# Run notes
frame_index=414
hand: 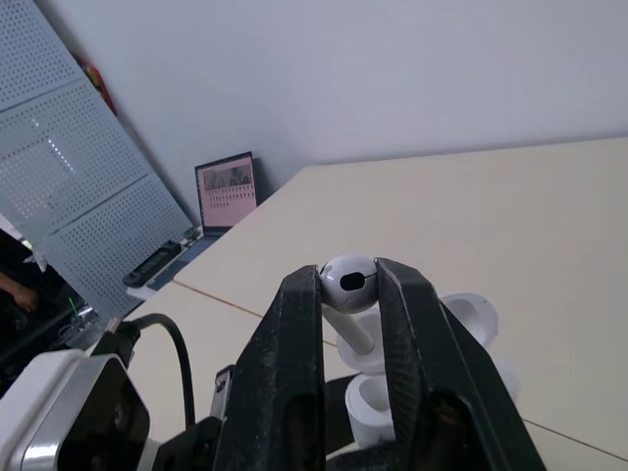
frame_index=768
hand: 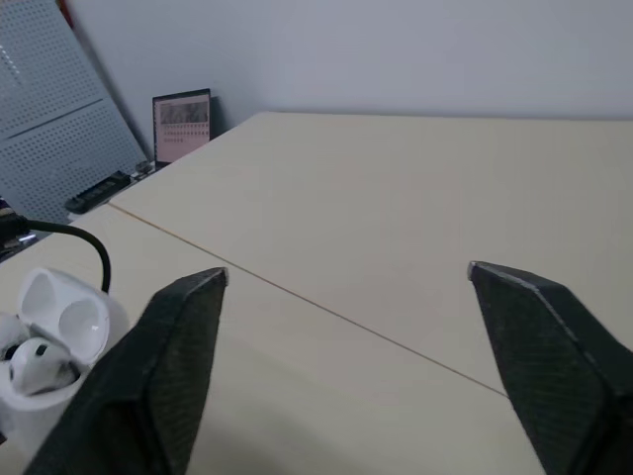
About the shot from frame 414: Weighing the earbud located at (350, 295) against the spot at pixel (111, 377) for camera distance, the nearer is the earbud located at (350, 295).
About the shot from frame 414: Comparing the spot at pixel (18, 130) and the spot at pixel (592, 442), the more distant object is the spot at pixel (18, 130).
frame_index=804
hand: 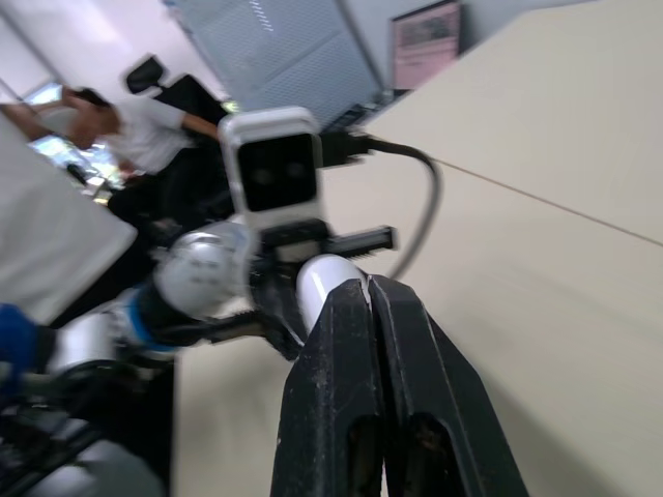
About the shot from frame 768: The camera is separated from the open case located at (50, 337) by 0.115 m.
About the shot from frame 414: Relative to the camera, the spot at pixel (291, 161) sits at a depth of 0.903 m.
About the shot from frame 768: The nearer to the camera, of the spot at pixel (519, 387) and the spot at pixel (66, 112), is the spot at pixel (519, 387).
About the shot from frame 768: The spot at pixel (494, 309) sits 0.091 m from the camera.
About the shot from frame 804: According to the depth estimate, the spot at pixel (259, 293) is 0.198 m from the camera.
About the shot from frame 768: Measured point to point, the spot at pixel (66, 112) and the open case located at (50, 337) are 1.381 m apart.
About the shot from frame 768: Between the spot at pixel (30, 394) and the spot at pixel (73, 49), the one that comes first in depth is the spot at pixel (30, 394).
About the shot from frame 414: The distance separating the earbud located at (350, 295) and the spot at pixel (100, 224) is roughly 1.369 m.
